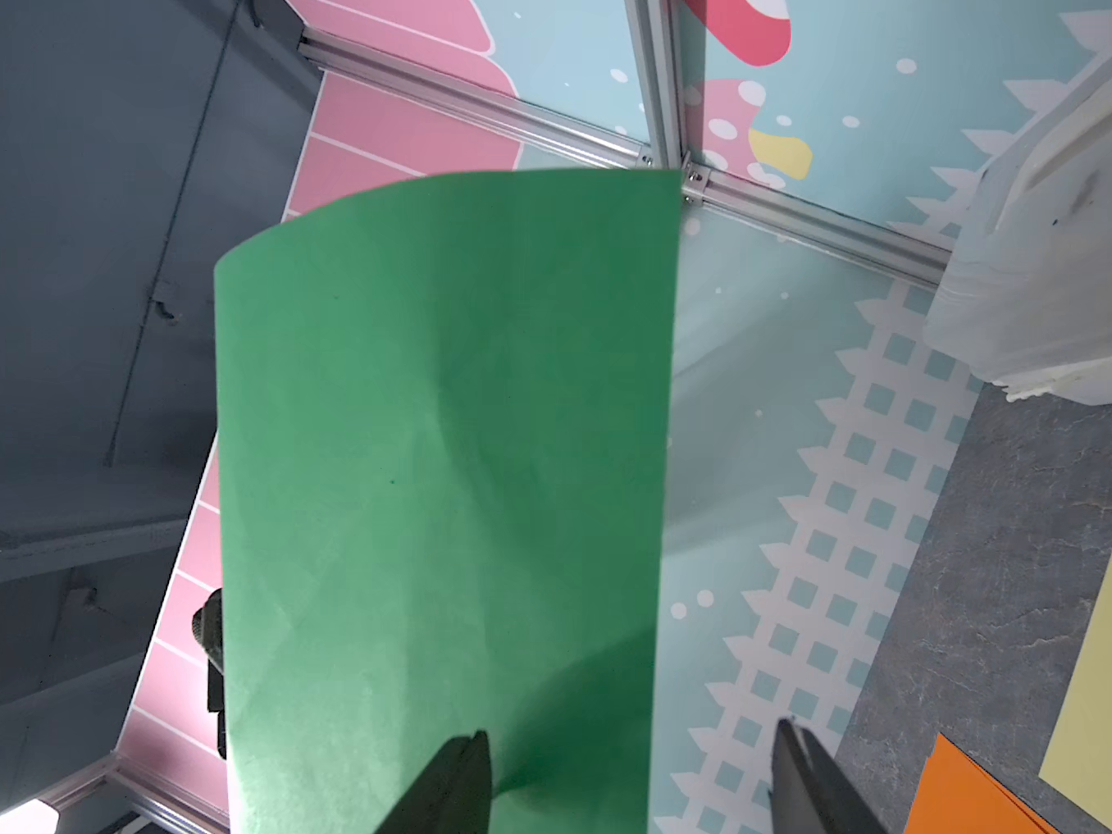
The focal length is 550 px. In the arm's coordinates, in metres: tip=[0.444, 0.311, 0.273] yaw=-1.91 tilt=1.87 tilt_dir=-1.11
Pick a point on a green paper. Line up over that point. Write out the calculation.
Green paper: at (446, 321)
Where the gripper would land: (625, 775)
Offset right in the picture ~ 0.051 m (measured in the arm's xy plane; from this camera angle, the point appears left of the landing spot)
Offset up in the picture ~ -0.023 m (measured in the arm's xy plane; from this camera angle, the point appears above the landing spot)
Picture right, in the arm's axes = (cos(yaw), sin(yaw)) = (cos(-1.91), sin(-1.91)) = (-0.333, -0.943)
Picture up, in the arm's axes = (-sin(yaw), cos(yaw)) = (0.943, -0.333)
Move = offset right * picture right + offset up * picture up = 0.051 * (-0.333, -0.943) + (-0.023) * (0.943, -0.333) = (-0.039, -0.040) m
Goal = tip + move = (0.444, 0.311) + (-0.039, -0.040) = (0.405, 0.271) m
Length of the move = sqrt((-0.039)**2 + (-0.040)**2) = 0.056 m
Lined up already (within 0.02 m)? 0.056 >= 0.02, so no
